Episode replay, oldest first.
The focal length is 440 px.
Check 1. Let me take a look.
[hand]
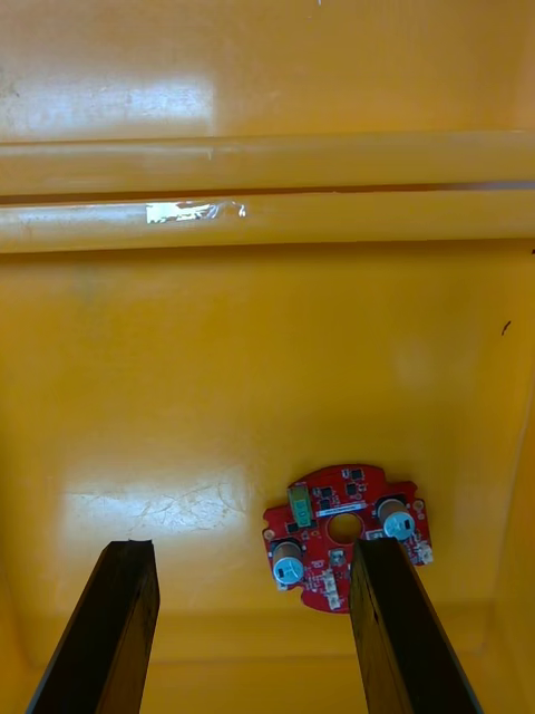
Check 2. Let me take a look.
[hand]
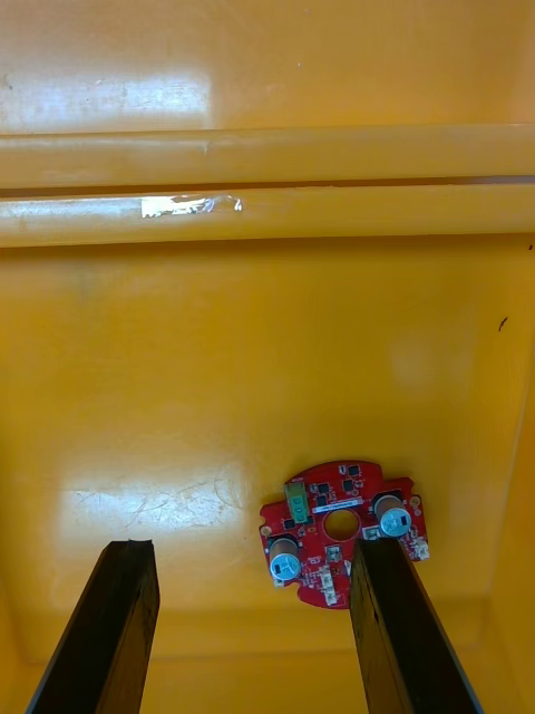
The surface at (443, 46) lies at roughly 179 mm from the camera.
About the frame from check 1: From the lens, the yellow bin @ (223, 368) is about 222 mm away.
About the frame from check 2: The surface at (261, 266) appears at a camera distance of 206 mm.
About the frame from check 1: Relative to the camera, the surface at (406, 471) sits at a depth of 241 mm.
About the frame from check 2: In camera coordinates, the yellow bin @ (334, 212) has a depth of 137 mm.
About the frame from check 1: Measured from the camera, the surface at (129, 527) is 252 mm away.
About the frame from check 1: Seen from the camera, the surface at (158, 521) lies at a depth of 250 mm.
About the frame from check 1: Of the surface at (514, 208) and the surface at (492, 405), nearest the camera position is the surface at (514, 208).
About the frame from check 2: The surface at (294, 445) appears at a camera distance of 236 mm.
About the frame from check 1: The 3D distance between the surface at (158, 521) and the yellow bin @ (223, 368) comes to 102 mm.
